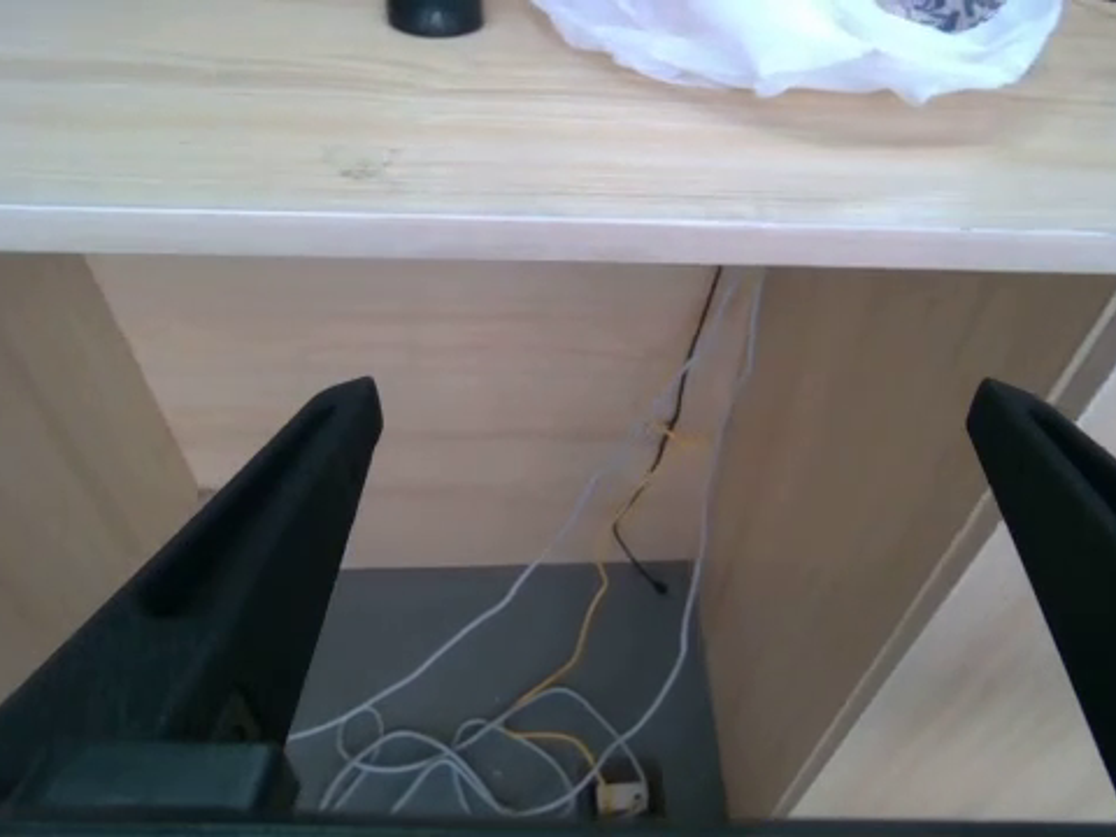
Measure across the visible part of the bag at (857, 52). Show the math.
True size ≈ 20.1 cm
Edge pixels: (605, 52), (1038, 52)
Size in pixels = 1038 - 605 = 433 px
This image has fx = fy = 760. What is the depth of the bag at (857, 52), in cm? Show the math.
Depth = focal length * true size / size in pixels = 760 * 20.1 / 433 = 35.3 cm
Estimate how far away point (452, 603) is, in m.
1.197
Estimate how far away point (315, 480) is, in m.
0.101
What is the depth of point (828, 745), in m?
0.688
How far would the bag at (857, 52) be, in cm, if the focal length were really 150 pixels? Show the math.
Depth = focal length * true size / size in pixels = 150 * 20.1 / 433 = 7.0 cm
